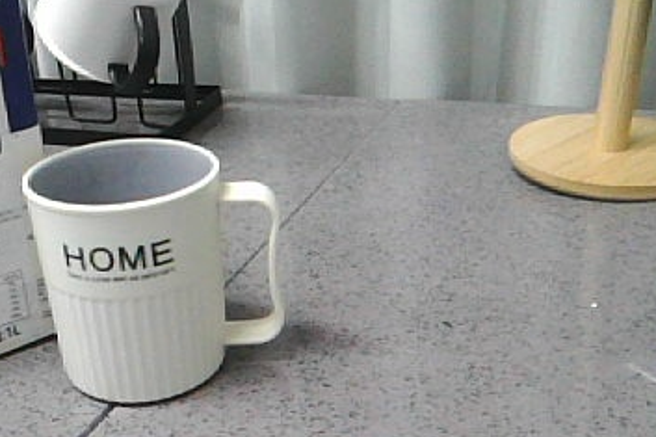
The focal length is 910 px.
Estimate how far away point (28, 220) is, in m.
0.420
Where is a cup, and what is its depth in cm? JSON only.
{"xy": [121, 209], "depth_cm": 35.2}
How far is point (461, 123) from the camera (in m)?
0.707
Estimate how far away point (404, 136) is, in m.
0.689
